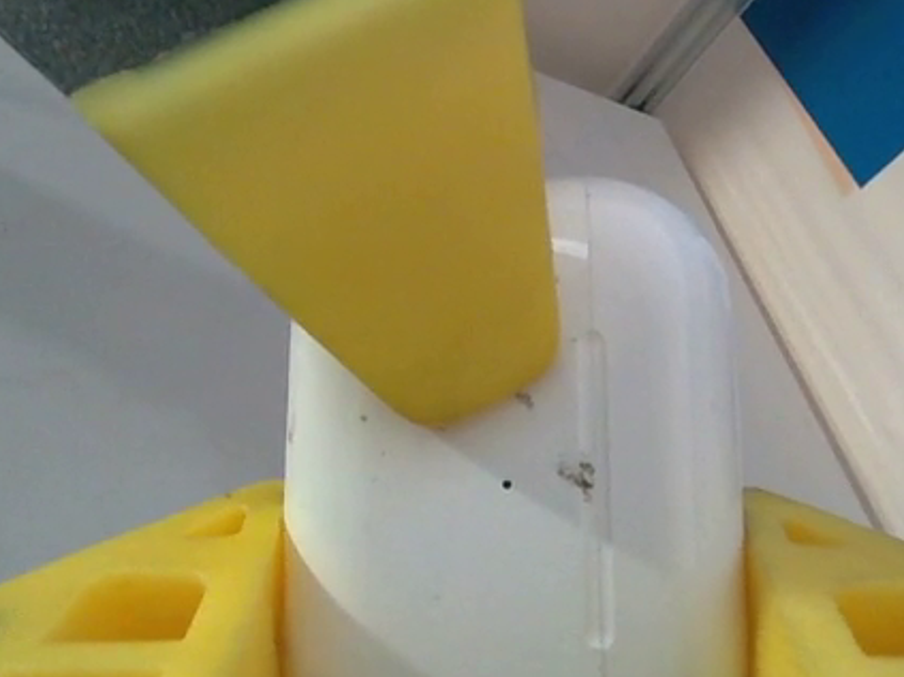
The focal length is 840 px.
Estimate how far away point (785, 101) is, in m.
0.780
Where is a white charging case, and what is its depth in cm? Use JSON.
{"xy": [518, 573], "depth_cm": 6.8}
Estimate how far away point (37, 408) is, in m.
0.340
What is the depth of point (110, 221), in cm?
42.2
